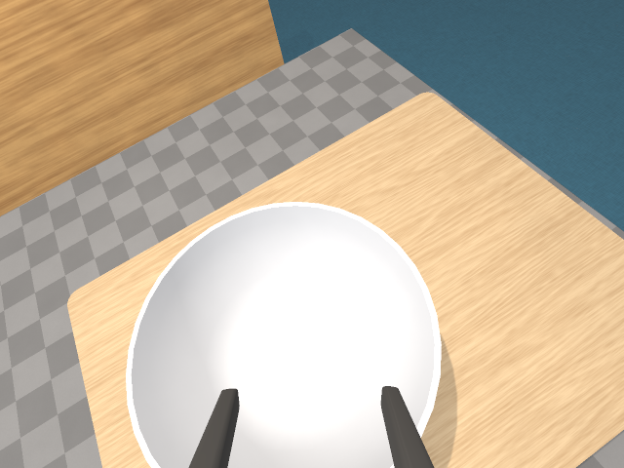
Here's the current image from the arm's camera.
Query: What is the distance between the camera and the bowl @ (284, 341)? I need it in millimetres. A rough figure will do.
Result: 230
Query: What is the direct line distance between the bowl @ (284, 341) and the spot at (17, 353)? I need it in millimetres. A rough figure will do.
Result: 196
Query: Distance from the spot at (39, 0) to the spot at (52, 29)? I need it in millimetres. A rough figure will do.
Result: 33
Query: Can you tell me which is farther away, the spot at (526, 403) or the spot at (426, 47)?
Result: spot at (426, 47)
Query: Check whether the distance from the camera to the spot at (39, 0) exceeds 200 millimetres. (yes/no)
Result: Yes
